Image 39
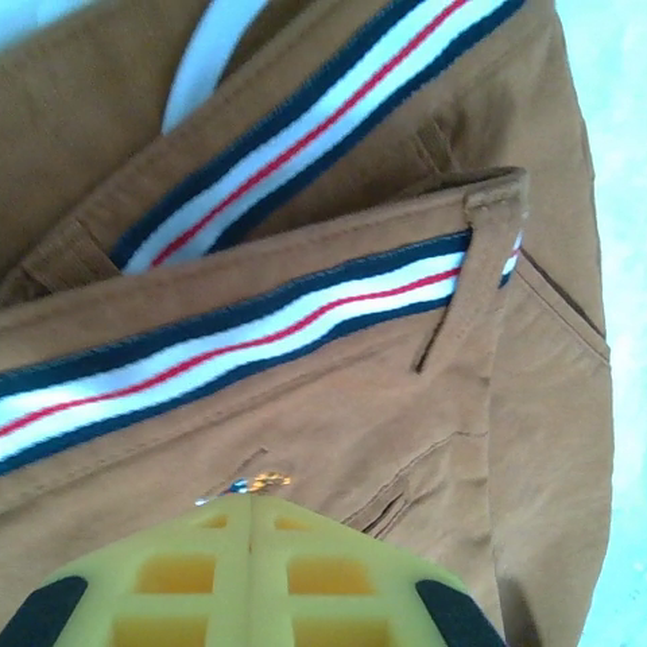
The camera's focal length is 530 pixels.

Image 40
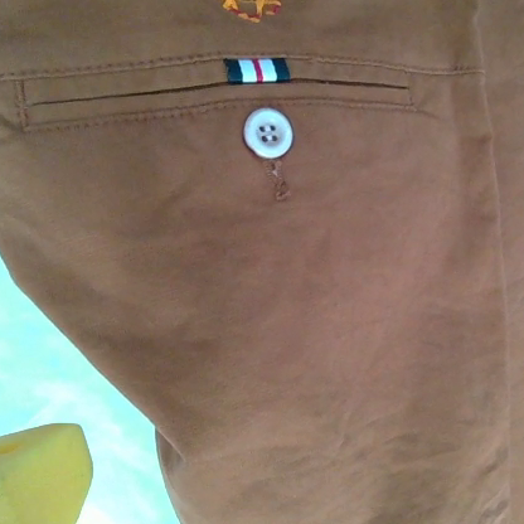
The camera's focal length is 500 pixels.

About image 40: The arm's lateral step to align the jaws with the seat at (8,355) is 12.5 centimeters left.
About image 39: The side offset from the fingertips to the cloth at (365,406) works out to 3.6 centimeters right.
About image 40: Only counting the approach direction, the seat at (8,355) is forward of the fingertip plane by 8.4 centimeters.
